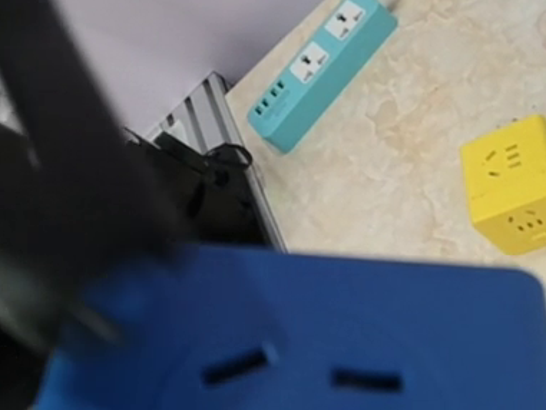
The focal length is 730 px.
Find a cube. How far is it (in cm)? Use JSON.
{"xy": [528, 205], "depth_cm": 41.1}
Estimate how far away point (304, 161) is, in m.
0.643
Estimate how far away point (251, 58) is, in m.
0.811
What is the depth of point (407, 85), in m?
0.596
